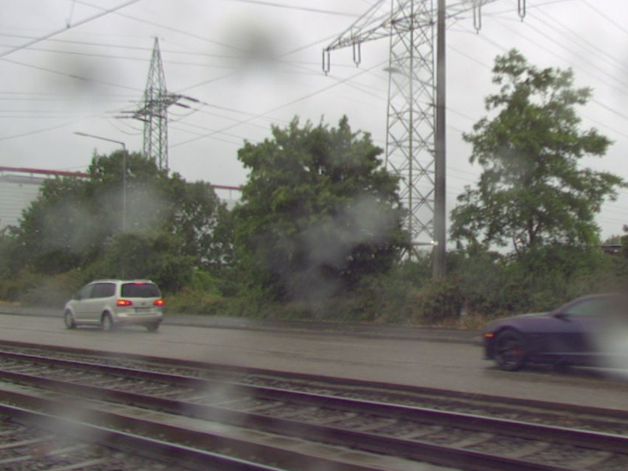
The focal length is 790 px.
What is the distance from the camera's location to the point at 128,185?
2273 inches

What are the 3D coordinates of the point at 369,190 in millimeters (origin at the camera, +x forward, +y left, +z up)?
(31618, -2278, 1763)

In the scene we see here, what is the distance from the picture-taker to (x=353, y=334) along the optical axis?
2488 cm

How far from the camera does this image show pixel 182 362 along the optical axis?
15.8 meters

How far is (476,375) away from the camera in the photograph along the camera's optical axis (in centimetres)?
1336

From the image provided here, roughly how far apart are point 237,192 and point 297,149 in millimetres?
3593

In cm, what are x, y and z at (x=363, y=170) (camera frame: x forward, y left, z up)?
(3054, -195, 242)

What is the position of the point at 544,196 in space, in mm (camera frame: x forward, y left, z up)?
(25210, -7582, 1240)

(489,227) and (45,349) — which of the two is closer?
(45,349)

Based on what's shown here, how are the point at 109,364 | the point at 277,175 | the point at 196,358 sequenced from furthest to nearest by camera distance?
1. the point at 277,175
2. the point at 196,358
3. the point at 109,364

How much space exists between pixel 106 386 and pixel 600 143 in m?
18.5

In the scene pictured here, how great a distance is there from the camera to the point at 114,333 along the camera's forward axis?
25.1 m

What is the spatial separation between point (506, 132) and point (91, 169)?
40075 millimetres

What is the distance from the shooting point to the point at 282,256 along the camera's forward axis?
1176 inches

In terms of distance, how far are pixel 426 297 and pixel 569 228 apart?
17.2 feet

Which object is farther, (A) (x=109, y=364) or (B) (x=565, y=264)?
(B) (x=565, y=264)

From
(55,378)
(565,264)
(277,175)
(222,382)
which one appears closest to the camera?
(222,382)

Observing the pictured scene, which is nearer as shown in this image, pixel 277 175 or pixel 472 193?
pixel 472 193

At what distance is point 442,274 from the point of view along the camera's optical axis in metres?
26.9

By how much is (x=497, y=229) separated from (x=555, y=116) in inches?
178

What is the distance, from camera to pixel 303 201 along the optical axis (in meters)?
28.9

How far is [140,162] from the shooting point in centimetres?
5939

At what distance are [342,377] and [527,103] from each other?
16.9 meters
